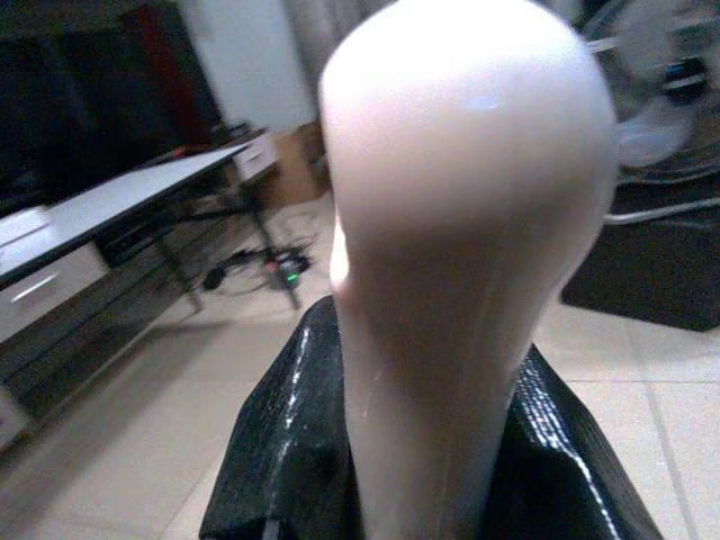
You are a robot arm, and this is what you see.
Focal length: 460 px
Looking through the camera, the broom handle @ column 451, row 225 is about 5.4 cm away.
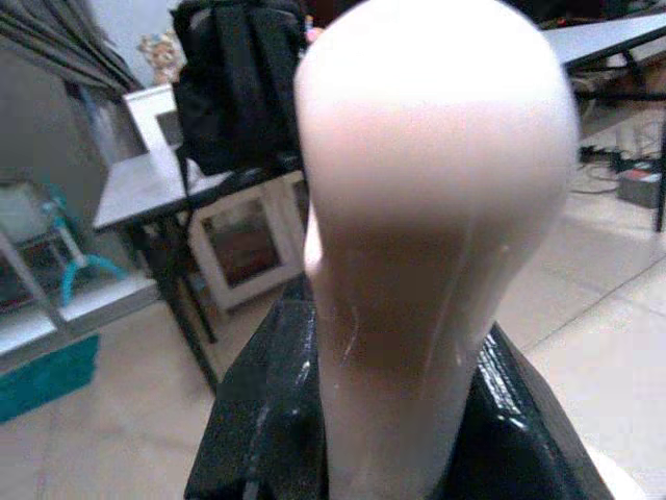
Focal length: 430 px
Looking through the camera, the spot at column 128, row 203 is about 79.7 cm away.
